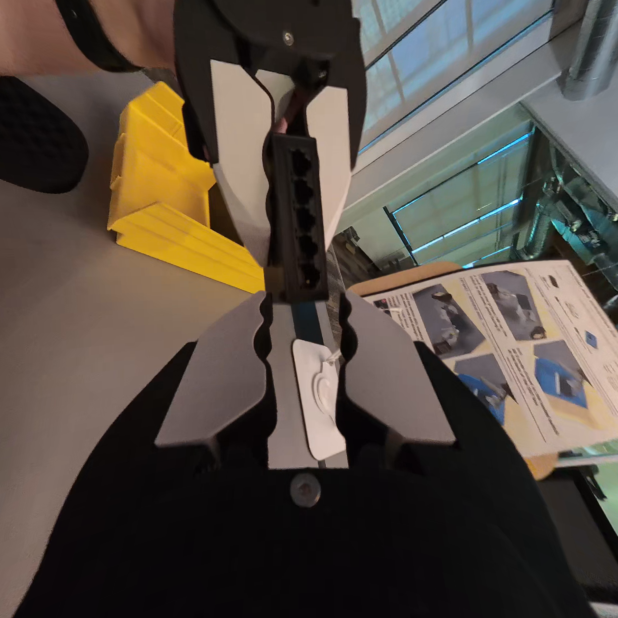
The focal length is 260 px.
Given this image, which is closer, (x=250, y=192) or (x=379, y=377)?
(x=379, y=377)

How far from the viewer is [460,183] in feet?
13.439

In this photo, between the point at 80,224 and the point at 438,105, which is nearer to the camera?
the point at 80,224

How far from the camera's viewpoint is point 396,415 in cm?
6.8

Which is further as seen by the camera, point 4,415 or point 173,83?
point 173,83

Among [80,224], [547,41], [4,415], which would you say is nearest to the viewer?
[4,415]

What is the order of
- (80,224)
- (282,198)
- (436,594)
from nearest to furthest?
(436,594) < (282,198) < (80,224)

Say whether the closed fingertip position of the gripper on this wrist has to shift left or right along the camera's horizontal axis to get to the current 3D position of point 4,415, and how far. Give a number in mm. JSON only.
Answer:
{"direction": "left", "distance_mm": 222}

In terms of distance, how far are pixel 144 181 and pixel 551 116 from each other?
366.3 cm

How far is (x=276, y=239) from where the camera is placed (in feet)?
0.436

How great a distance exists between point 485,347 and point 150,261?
0.502 metres

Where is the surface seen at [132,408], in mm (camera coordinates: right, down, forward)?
(-48, 27, 70)

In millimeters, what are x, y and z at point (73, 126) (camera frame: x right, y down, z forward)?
(-275, -213, 302)

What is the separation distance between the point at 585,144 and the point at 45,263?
361.8 cm

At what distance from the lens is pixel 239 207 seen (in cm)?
13.0

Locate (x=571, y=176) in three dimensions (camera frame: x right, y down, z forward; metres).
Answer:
(2.975, -1.501, 2.938)

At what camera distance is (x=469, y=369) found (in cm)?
39.8

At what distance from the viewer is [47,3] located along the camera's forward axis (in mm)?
176

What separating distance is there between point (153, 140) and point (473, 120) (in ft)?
11.502

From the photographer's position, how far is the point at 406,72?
8.461ft

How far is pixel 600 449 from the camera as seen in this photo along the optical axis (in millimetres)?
2847

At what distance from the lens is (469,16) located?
227.5 cm

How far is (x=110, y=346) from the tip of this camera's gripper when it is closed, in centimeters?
23.7

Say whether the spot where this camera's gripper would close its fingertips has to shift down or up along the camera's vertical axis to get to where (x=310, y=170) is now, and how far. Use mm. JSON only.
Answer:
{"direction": "up", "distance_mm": 64}

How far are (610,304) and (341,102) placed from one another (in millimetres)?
5324

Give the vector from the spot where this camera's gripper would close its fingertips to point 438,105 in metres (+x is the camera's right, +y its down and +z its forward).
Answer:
(1.420, -2.225, 2.693)

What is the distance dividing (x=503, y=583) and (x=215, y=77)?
176 mm
